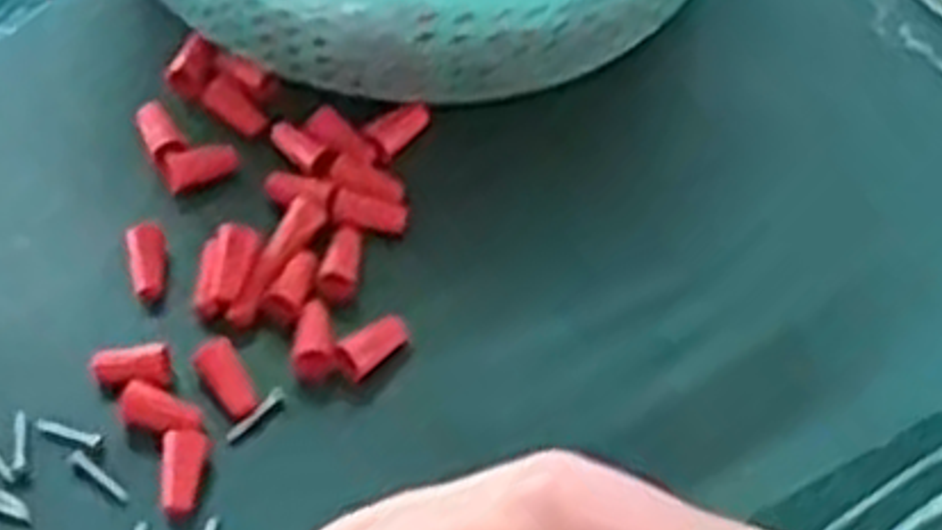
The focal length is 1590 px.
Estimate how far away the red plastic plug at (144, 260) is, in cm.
48.3
